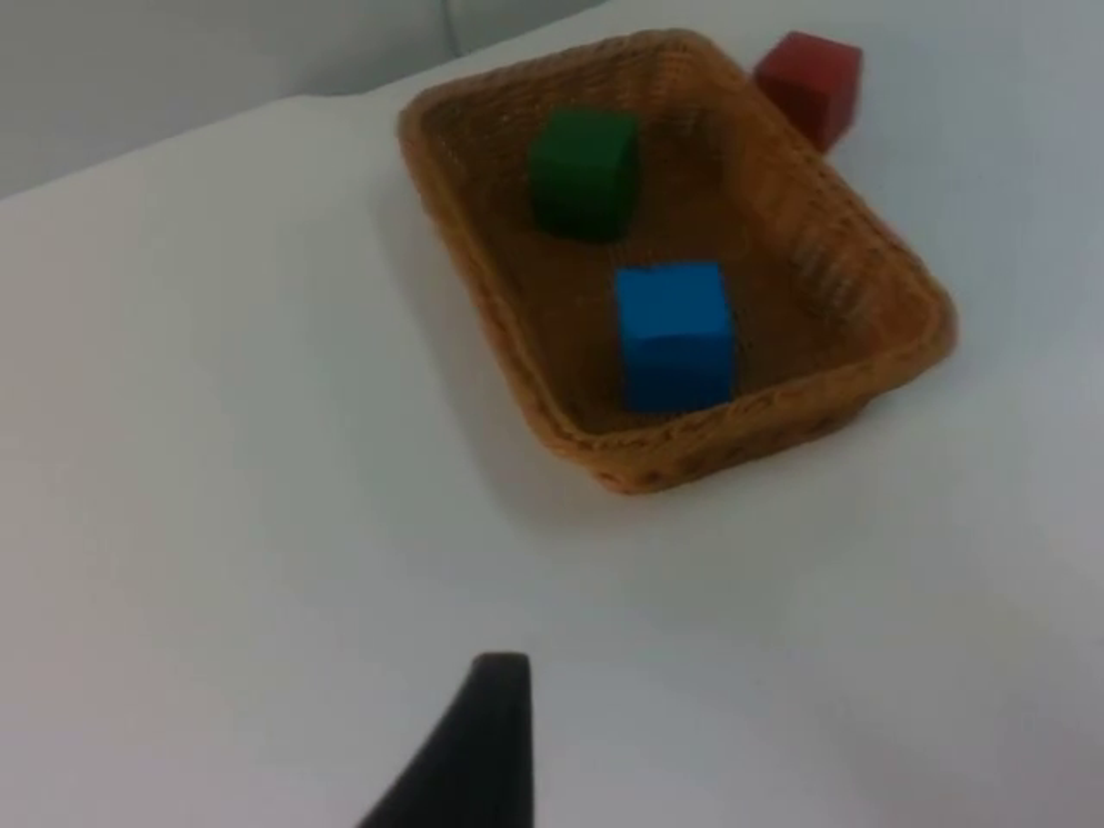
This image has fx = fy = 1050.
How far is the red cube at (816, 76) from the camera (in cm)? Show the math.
Real size ≈ 6.2 cm
Opposite edges: (781, 41), (854, 114)
Size in pixels = √((854 - 781)² + (114 - 41)²) = 103 px
Depth = focal length · real size / size in pixels = 1050 · 6.2 / 103 = 63.2 cm
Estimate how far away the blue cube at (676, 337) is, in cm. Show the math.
Real size ≈ 5.0 cm
Opposite edges: (622, 342), (733, 332)
Size in pixels = √((733 - 622)² + (342 - 332)²) = 111 px
Depth = focal length · real size / size in pixels = 1050 · 5.0 / 111 = 47.3 cm
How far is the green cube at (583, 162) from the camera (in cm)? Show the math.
Real size ≈ 7.0 cm
Opposite edges: (583, 109), (583, 238)
Size in pixels = 238 - 109 = 129 px
Depth = focal length · real size / size in pixels = 1050 · 7.0 / 129 = 57.0 cm
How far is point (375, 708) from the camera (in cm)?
43.5
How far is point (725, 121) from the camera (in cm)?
60.1
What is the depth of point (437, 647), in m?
0.451
